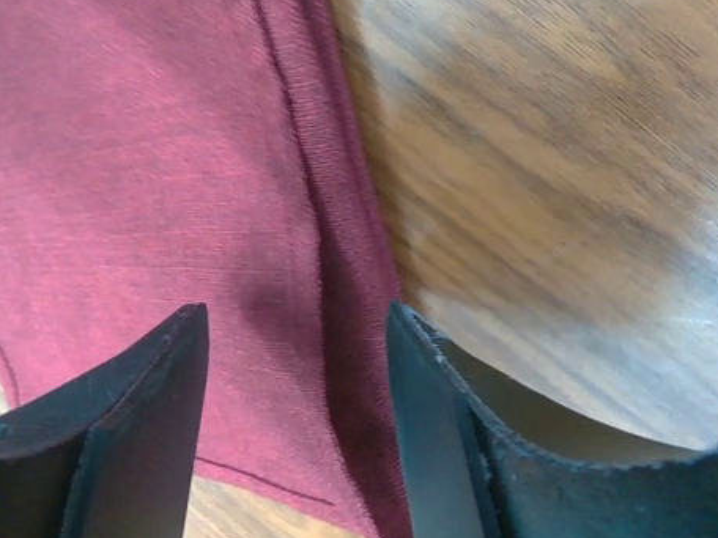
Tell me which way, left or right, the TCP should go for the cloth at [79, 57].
left
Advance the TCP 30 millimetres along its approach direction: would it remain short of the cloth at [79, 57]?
Yes.
